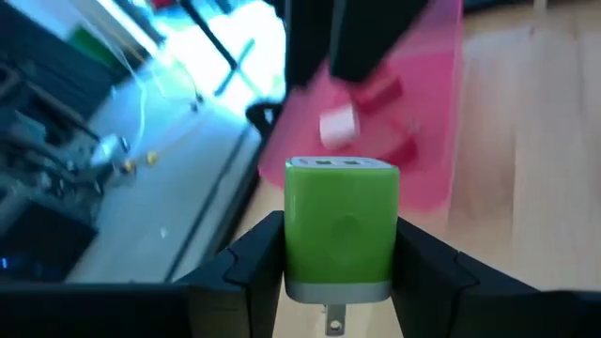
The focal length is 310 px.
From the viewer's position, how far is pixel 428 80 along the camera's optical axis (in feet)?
1.218

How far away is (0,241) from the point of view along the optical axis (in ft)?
6.349

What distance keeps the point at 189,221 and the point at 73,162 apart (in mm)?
1952

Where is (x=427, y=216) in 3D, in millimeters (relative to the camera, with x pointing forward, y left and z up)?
(277, -114, -41)

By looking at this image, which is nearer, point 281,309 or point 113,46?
point 281,309

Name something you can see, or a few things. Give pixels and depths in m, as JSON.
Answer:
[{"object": "green plug-shaped block", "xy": [340, 211], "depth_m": 0.083}, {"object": "red tray", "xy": [427, 131], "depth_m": 0.329}]

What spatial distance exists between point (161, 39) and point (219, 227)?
4.632m

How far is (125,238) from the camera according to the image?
211.1 centimetres

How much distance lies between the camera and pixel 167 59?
3859mm

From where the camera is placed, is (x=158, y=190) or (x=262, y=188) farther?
(x=158, y=190)

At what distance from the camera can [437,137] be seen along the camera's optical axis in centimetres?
32.0

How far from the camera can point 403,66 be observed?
0.409 m

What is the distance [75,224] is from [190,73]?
6.100ft

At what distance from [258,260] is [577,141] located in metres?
0.303

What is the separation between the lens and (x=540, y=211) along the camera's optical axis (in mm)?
235

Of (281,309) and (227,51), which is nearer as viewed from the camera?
(281,309)

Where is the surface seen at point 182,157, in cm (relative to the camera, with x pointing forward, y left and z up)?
(236.4, 94.1, 11.6)

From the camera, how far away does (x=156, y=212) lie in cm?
210.5
